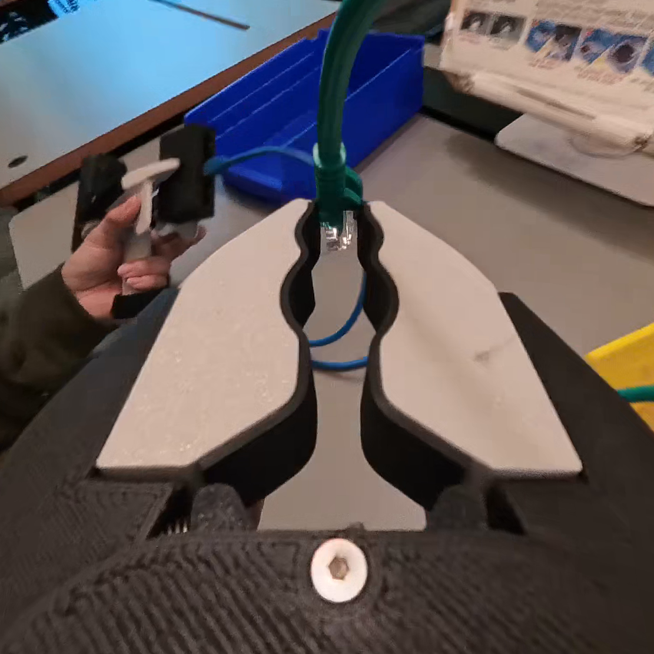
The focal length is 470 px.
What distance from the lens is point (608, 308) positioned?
40.3cm

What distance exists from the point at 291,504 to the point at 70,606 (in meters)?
0.35

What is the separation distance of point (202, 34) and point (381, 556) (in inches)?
48.12

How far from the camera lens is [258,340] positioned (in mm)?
85

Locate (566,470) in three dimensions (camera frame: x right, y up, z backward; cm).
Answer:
(3.2, -1.8, -6.8)

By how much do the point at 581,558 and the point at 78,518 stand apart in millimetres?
60

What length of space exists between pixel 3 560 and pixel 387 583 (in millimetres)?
43

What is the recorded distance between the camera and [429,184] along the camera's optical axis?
556 millimetres

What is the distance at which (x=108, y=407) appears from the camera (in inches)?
3.00

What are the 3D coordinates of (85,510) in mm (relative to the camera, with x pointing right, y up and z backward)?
(-30, -21, -65)

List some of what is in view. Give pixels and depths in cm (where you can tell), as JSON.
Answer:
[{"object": "grey table", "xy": [539, 225], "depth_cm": 47.4}, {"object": "switch", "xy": [187, 176], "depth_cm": 40.4}, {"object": "blue bin", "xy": [361, 72]}, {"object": "blue cord", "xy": [226, 162]}]

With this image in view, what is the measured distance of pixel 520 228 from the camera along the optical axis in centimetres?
47.8

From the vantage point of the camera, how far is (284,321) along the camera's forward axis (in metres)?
0.09

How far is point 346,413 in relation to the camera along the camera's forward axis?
1.366 ft

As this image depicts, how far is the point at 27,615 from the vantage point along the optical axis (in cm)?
5.4
